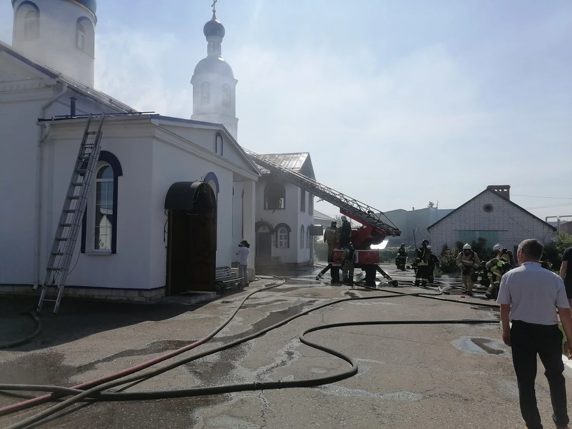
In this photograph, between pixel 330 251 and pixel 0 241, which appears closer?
pixel 0 241

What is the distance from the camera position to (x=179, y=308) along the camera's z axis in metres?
10.2

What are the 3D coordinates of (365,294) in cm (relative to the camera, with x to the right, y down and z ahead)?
(239, 241, 1351)

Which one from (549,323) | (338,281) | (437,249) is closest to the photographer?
(549,323)

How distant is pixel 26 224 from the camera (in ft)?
37.6

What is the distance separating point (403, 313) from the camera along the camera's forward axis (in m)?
10.2

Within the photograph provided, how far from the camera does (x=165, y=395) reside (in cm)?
458

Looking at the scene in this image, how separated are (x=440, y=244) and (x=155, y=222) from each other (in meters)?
20.9

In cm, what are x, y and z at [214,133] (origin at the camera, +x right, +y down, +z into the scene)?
(-231, -260, 1449)

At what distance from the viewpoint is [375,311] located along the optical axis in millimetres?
10305

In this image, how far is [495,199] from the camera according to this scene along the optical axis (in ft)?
88.7

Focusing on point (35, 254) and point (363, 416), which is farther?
point (35, 254)

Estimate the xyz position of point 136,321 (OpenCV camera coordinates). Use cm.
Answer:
(-289, 207, 870)

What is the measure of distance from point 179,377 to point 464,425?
3159 millimetres

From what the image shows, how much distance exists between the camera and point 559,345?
376 centimetres

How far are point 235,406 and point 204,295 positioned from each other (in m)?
7.42

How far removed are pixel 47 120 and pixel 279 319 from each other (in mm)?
7709

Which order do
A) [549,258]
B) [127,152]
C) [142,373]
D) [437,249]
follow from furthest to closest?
[437,249], [549,258], [127,152], [142,373]

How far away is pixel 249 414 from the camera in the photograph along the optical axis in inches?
168

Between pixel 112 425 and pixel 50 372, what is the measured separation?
1985 millimetres

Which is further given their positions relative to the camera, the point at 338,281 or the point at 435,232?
the point at 435,232

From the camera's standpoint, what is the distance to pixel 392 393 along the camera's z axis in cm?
490

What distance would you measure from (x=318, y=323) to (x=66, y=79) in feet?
35.2
